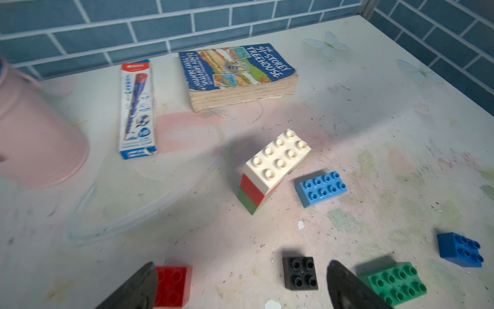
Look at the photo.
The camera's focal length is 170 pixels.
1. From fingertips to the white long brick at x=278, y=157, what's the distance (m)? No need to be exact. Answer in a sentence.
That's about 0.10 metres.
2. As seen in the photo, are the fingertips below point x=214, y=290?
No.
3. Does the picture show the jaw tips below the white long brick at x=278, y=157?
Yes.
